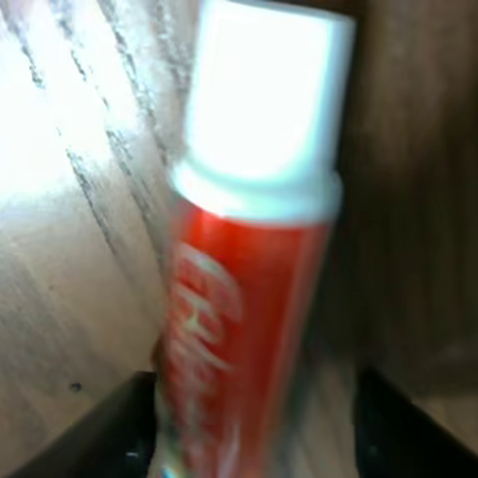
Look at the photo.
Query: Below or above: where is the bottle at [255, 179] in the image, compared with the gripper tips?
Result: In the image, the bottle at [255, 179] is above the gripper tips.
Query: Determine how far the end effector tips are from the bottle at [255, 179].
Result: Looks like 5.6 centimetres.
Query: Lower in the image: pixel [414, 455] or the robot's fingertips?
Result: In the image, pixel [414, 455] appears lower than the robot's fingertips.
